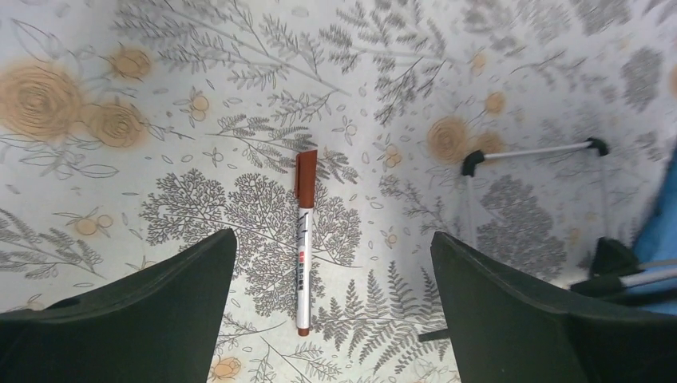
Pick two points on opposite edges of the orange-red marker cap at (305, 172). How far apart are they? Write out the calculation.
Physical span ≈ 4.0 cm
Opposite edges: (303, 207), (307, 152)
Apparent span = √((307 - 303)² + (207 - 152)²) = 55 px
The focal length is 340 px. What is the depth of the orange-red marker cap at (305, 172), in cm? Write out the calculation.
Distance = focal length · physical span / apparent span = 340 · 4.0 / 55 = 24.7 cm
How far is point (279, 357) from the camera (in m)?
0.27
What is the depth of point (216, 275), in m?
0.12
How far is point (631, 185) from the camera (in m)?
0.35
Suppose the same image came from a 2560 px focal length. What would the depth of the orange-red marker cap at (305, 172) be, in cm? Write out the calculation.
Distance = focal length · physical span / apparent span = 2560 · 4.0 / 55 = 186.2 cm
